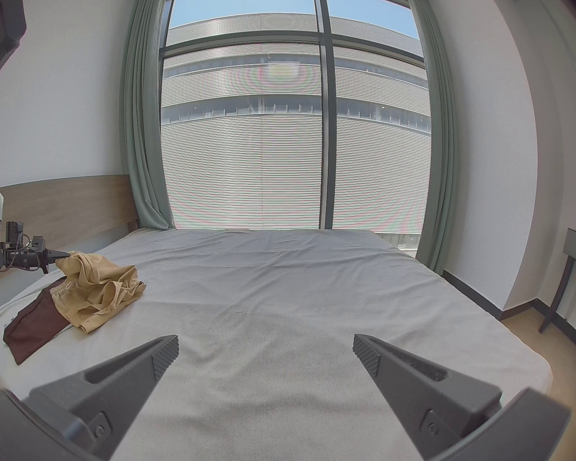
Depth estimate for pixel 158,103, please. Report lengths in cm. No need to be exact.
Roughly 117 centimetres.

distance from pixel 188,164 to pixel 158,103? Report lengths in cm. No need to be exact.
That's roughly 60 centimetres.

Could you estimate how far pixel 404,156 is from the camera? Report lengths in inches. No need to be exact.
Estimated at 58 inches.

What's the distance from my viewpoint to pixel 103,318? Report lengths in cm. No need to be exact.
About 36 centimetres.

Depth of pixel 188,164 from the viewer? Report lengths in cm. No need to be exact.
Around 139 centimetres.

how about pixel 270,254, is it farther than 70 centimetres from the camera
yes

